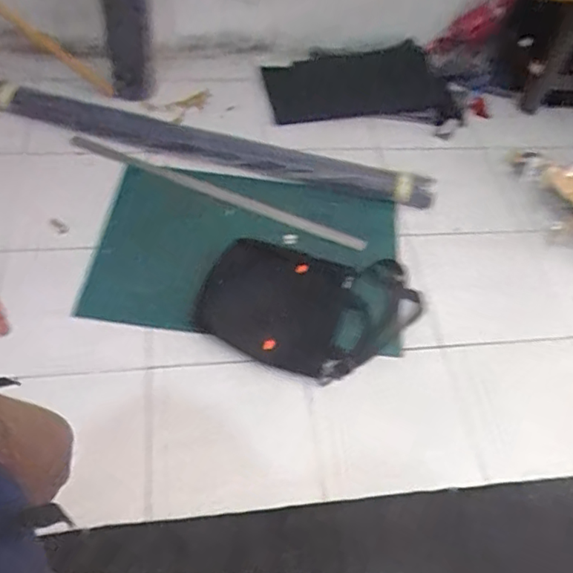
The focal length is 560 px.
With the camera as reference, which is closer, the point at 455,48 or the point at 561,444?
the point at 561,444

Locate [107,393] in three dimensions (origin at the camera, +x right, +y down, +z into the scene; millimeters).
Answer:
(-452, 268, 1413)

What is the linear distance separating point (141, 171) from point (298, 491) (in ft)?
3.54

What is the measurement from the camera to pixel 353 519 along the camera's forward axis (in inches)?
49.76

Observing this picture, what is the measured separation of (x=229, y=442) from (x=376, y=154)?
1.12 m

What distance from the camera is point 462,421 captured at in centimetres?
143.2

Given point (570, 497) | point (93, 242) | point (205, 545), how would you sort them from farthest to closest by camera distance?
point (93, 242), point (570, 497), point (205, 545)

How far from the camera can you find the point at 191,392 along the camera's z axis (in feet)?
4.73

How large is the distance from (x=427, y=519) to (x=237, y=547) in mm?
434

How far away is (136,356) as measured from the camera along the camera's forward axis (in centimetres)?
147.7

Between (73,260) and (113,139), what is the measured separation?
46.0 cm

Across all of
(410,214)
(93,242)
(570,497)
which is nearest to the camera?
(570,497)

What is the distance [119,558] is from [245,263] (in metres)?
0.83

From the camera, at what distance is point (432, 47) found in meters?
2.06

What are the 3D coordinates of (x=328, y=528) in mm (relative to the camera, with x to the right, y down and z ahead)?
(93, 537, 1246)

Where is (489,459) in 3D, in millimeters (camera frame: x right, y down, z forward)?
(493, 421, 1361)

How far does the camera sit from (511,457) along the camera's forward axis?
1.37 meters

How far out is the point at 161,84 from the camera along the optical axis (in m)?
2.02

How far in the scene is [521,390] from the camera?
149.5 cm

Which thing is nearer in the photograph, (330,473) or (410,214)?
(330,473)

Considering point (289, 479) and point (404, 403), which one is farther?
point (404, 403)

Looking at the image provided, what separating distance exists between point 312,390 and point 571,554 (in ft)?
2.30

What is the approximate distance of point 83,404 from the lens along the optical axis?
1.38m
